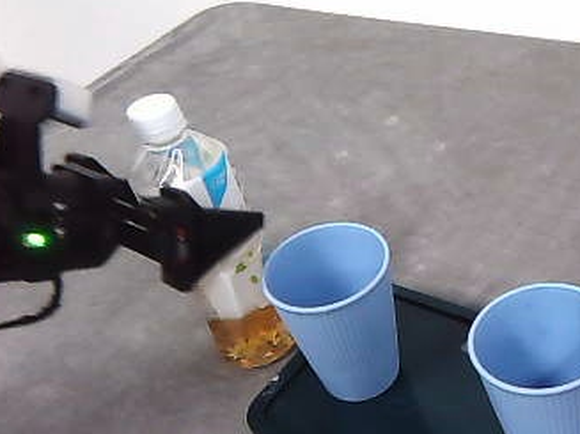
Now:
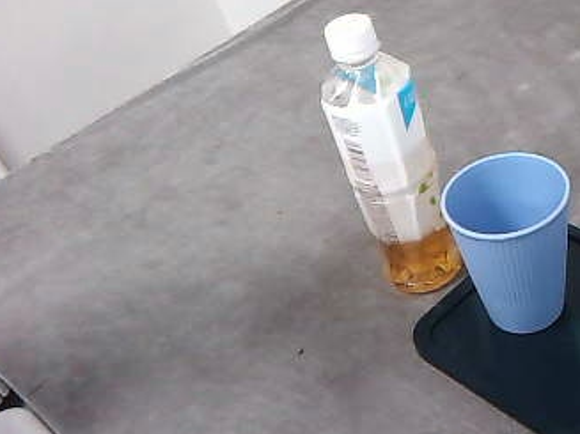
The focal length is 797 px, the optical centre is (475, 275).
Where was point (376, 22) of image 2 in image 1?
[186, 98]
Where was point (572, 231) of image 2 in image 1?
[400, 292]
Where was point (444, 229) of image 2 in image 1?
[268, 306]
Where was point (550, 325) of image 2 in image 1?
[387, 388]
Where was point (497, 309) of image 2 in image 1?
[331, 379]
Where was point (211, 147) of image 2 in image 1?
hidden
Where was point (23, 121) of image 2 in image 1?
out of view
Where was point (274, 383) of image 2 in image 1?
out of view
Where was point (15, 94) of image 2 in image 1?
out of view
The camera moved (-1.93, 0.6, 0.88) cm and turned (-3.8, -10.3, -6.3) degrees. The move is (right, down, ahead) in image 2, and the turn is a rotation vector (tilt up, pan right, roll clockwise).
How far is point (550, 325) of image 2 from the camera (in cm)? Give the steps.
Match in image 1: (387, 388)
Lens distortion: small
Without the rotation = (387, 388) rotated by (3.8, 10.3, 6.3) degrees = (522, 332)
Disparity in x = 522 - 550 = -28 px
Pixels from centre = 522 - 475 = 47 px
Depth = (focal length * move right - pixels from centre * move ahead) / disparity = (797 * (-1.93) - 47 * 0.88) / (-28) = (-1538.21 - 41.36) / (-28) = -1579.57 / (-28) = 56.4 cm
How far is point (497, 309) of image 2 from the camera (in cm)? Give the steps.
Match in image 1: (331, 379)
Lens distortion: small
Without the rotation = (331, 379) rotated by (3.8, 10.3, 6.3) degrees = (469, 316)
Disparity in x = 469 - 497 = -28 px
Pixels from centre = 469 - 475 = -6 px
Depth = (focal length * move right - pixels from centre * move ahead) / disparity = (797 * (-1.93) - (-6) * 0.88) / (-28) = (-1538.21 - (-5.28)) / (-28) = -1532.93 / (-28) = 54.7 cm
